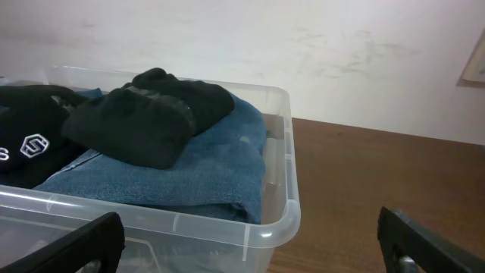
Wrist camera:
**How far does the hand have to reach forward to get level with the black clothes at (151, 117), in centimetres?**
14.2 centimetres

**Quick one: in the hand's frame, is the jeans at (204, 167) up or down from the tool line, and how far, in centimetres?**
Down: 3.9 centimetres

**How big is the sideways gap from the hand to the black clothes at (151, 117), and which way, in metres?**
Left: 0.083 metres

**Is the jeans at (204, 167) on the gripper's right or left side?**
Left

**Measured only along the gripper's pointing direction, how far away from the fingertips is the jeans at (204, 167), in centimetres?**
10.5 centimetres

